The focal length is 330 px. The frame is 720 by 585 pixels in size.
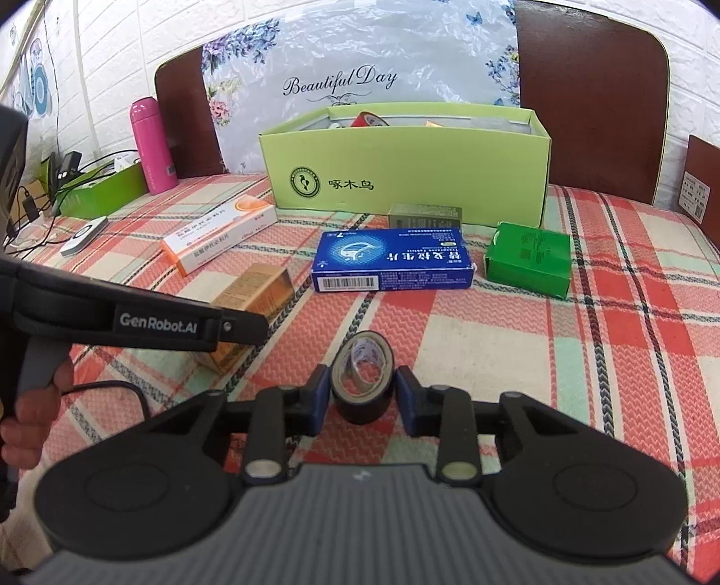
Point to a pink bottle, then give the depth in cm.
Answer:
[153, 149], 50.0 cm

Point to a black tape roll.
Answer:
(362, 374)

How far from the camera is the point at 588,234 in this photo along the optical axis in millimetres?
258

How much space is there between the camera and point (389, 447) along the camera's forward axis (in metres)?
0.139

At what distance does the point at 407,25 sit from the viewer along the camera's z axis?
31.2cm

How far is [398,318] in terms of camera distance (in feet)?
0.674

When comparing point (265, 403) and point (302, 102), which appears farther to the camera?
point (302, 102)

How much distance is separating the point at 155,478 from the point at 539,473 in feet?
0.236

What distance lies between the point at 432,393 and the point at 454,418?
20mm

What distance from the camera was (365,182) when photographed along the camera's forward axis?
30.0cm

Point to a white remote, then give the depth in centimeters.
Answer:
[86,234], 38.2 centimeters

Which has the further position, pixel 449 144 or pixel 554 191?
pixel 554 191

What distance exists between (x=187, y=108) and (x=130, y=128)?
0.862 feet

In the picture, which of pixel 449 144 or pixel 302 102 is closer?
pixel 449 144

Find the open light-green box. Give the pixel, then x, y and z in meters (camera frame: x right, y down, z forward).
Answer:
(405,180), at (0.040, -0.097, 0.282)

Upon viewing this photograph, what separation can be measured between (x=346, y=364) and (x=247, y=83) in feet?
1.600

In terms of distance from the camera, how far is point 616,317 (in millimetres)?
180

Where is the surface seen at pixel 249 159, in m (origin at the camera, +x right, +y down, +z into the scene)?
(-0.189, -0.225, 0.518)

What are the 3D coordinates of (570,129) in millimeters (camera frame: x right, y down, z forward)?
(258, -199, 316)

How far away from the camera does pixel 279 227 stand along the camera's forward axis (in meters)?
0.321

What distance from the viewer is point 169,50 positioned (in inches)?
17.44
